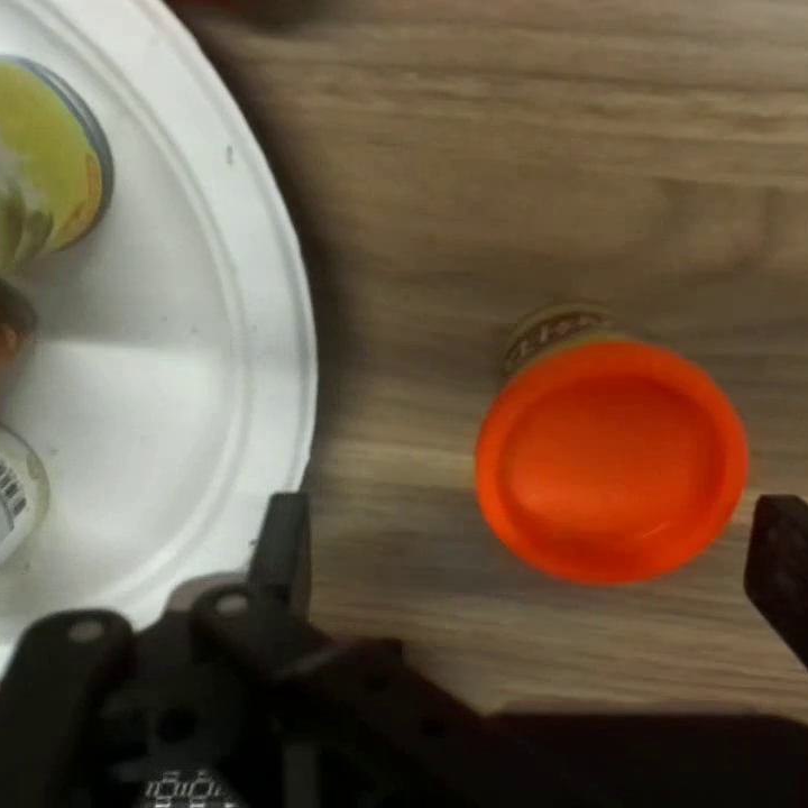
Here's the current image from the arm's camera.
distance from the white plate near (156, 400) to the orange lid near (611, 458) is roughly 4.8 inches
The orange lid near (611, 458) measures 2.0 inches across.
